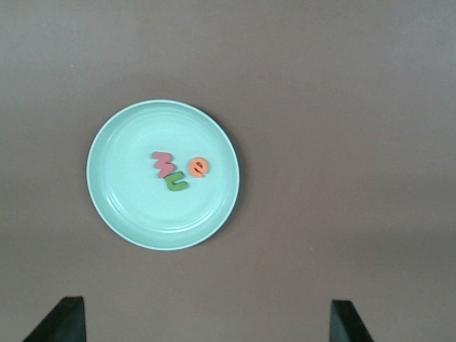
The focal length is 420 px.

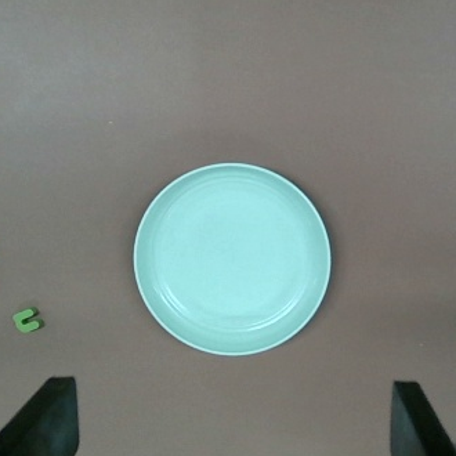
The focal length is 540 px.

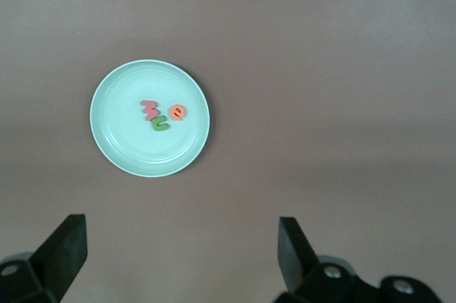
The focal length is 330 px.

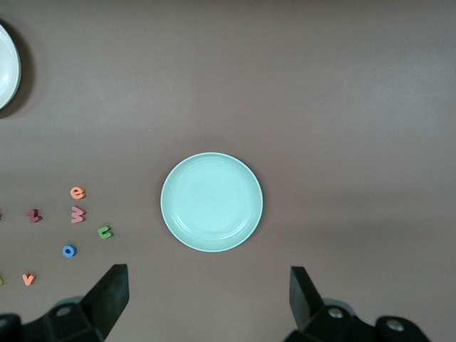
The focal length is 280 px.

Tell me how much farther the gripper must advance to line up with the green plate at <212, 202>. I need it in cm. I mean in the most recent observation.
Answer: ~38.9 cm
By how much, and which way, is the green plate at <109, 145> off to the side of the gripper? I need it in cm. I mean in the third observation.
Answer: 15.2 cm left
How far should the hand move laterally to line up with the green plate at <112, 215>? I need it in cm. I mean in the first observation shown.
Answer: 15.6 cm left
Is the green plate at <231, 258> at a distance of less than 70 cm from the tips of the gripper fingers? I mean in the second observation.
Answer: yes
